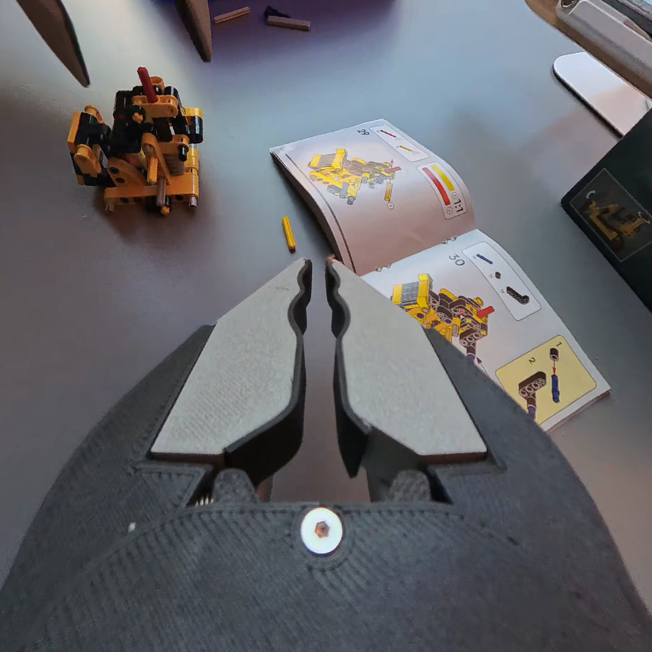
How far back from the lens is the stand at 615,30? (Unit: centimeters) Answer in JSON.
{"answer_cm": 21.2}

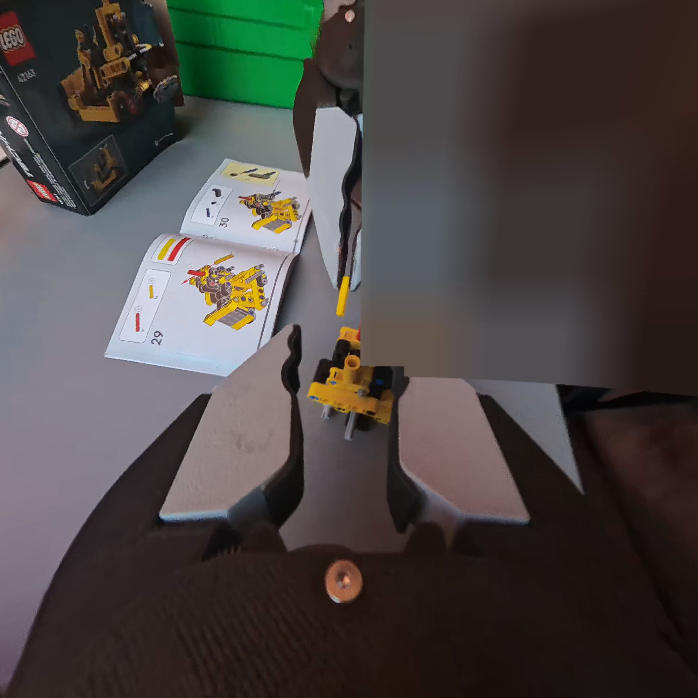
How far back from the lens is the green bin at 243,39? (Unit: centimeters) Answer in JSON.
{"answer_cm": 35.0}

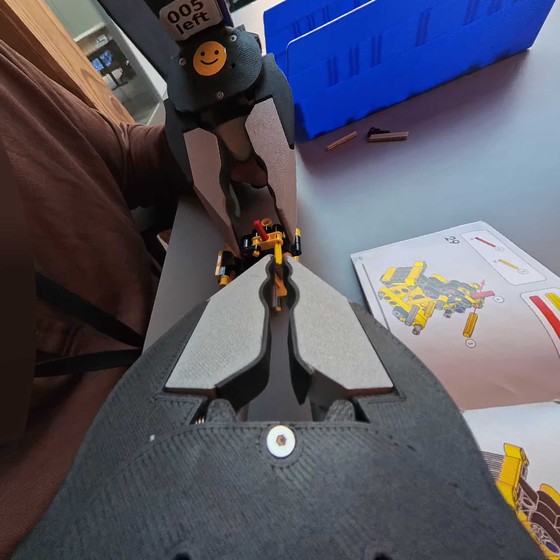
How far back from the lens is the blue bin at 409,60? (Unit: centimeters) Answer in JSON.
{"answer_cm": 25.7}

